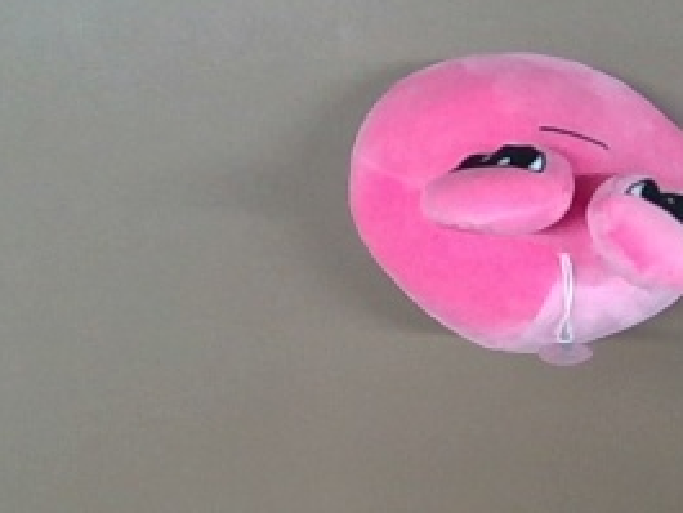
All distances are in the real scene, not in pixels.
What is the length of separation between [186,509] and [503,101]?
35.3 cm

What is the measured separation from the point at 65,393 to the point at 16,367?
35 mm

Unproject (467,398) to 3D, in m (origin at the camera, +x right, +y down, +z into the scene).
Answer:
(0.079, 0.089, 0.620)

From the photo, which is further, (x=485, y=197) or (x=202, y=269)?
(x=202, y=269)

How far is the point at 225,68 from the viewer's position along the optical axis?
594 millimetres

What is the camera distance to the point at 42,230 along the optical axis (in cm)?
63.2

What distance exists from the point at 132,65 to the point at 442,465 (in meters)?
0.309

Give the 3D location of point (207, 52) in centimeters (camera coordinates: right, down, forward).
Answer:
(-7.7, -11.8, 59.4)

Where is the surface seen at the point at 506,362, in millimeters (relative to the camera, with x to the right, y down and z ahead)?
(102, 66, 611)

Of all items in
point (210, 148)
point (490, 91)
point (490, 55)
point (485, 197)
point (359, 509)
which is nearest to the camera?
point (485, 197)

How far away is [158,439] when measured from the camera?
0.654 m

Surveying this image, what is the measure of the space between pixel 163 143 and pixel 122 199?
4.4cm

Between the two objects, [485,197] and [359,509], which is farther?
[359,509]

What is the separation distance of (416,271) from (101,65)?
0.239 meters

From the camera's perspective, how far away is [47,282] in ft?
2.098

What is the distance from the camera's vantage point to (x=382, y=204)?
19.87 inches

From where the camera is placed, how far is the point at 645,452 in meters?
0.612

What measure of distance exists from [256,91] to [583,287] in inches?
9.40

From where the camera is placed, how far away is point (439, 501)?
0.637 metres

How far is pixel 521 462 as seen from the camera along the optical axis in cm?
62.5

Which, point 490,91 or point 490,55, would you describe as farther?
point 490,55

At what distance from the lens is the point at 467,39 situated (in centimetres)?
57.2

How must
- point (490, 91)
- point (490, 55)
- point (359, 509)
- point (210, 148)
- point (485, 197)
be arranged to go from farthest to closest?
point (359, 509) → point (210, 148) → point (490, 55) → point (490, 91) → point (485, 197)
